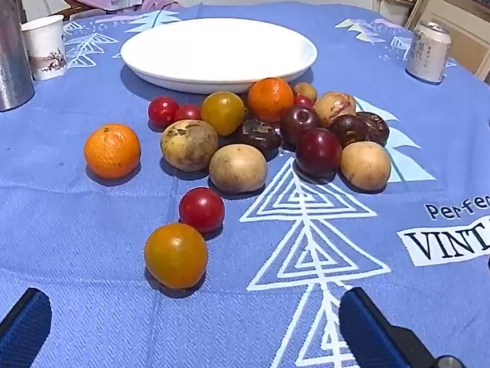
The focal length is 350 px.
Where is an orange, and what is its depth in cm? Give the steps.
Location: (112, 149)
Endpoints: (84, 151), (140, 151)
Size in pixels = 140 - 84 = 56 px
Actual size: about 4.6 cm
Distance = focal length * actual size / size in pixels = 350 * 4.6 / 56 = 28.7 cm
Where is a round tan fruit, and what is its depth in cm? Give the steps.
Location: (191, 141)
Endpoints: (161, 146), (217, 146)
Size in pixels = 217 - 161 = 56 px
Actual size: about 4.5 cm
Distance = focal length * actual size / size in pixels = 350 * 4.5 / 56 = 28.1 cm
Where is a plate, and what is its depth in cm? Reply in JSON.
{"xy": [197, 56], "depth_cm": 47.0}
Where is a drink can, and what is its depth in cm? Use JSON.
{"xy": [429, 51], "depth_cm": 40.7}
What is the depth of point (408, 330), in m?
0.077
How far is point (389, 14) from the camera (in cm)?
138.9
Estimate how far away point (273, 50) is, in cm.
47.3
